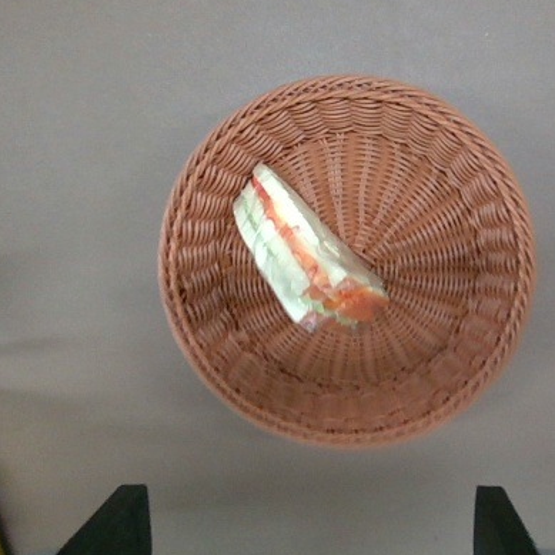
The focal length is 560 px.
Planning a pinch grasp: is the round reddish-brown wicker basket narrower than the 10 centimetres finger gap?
Nope.
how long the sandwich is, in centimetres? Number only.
14.2
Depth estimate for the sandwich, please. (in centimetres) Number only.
38.7
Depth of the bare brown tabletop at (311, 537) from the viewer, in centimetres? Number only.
56.1
